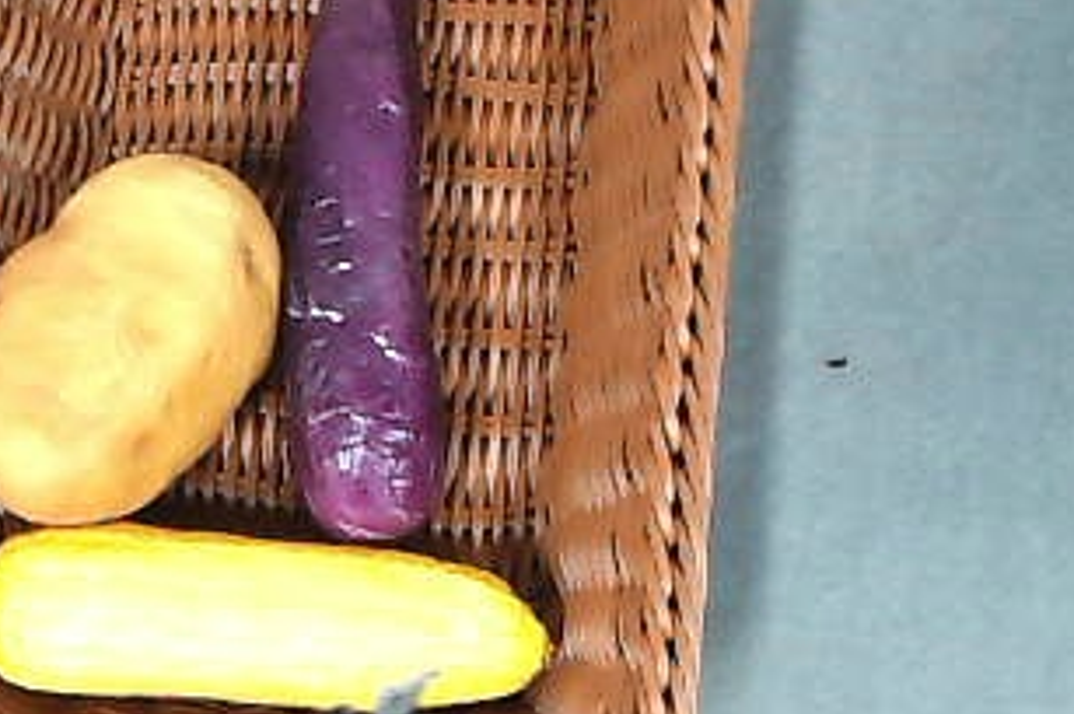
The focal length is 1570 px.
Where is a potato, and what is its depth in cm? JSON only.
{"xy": [106, 369], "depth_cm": 34.9}
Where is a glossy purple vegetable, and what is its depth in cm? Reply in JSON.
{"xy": [362, 355], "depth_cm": 36.0}
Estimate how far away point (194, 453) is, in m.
0.37
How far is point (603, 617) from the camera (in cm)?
35.7
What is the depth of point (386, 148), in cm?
37.1
